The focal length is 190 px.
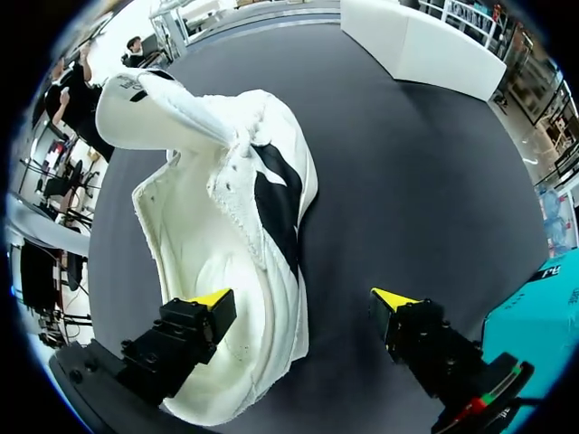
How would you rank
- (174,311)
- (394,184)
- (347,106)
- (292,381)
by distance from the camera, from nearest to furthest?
(174,311)
(292,381)
(394,184)
(347,106)

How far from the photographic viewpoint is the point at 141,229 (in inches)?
7.80

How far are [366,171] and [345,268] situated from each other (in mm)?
105

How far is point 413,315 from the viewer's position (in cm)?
6.6

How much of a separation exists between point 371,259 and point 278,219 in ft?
0.330

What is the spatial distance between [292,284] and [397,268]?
4.34 inches

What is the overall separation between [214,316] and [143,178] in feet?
0.961

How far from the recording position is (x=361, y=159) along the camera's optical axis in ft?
0.641

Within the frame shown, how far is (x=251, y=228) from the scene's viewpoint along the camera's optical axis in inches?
3.52

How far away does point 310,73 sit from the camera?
0.258 metres

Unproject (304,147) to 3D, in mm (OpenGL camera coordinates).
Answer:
(1, 68, -163)

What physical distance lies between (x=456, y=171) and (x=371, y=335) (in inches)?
8.74

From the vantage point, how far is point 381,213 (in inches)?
6.92

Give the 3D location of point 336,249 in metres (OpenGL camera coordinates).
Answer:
(0.030, -0.024, -0.170)

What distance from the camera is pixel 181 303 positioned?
0.073 metres

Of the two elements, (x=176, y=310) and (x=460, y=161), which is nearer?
(x=176, y=310)

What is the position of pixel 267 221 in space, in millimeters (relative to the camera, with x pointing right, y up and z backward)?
(-19, 0, -100)

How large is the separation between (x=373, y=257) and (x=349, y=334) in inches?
2.92

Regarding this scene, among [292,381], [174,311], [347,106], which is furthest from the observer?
[347,106]

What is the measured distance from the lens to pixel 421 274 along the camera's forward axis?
0.154 metres

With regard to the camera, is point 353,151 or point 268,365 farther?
point 353,151

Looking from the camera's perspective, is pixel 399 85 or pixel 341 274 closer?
pixel 341 274

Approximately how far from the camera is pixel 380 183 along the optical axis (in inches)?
7.29
